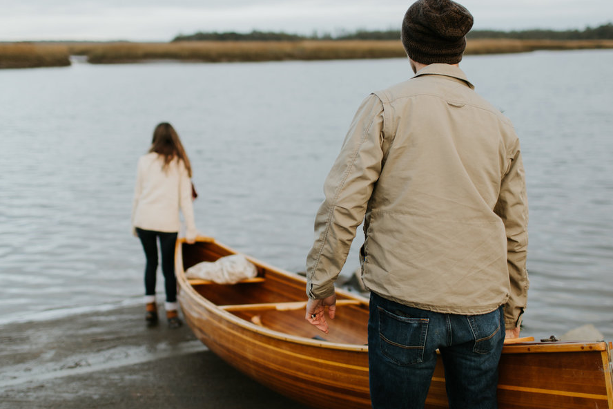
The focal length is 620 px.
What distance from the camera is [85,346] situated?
554 cm

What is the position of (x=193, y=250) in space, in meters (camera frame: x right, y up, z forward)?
(-1.19, -0.48, 6.60)

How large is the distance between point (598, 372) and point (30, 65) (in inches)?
2343

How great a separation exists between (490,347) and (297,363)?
5.30ft

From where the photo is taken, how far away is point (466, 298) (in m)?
2.21

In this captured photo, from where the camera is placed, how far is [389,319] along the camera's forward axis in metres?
2.25

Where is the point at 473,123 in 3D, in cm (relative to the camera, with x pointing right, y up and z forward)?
(60, 29, 221)

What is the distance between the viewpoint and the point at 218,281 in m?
5.55

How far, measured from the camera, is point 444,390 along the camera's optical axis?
2.77 m

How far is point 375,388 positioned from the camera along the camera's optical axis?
2.37m

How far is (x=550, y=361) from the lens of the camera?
241 cm

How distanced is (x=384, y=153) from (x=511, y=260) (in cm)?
74

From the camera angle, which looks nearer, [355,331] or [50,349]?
[355,331]

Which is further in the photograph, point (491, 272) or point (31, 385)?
point (31, 385)

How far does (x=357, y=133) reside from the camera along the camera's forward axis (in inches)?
86.1

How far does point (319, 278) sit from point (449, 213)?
53cm

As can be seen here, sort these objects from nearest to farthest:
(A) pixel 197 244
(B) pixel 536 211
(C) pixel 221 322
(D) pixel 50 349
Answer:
(C) pixel 221 322, (D) pixel 50 349, (A) pixel 197 244, (B) pixel 536 211

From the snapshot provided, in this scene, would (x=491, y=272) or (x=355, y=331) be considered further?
(x=355, y=331)

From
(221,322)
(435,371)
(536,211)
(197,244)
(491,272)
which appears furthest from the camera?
(536,211)

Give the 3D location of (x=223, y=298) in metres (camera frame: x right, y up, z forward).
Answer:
(-0.79, -0.90, 5.98)

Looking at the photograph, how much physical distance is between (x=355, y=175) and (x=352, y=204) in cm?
10

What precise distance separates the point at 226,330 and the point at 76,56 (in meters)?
73.7

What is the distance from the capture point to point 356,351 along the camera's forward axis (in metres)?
3.23
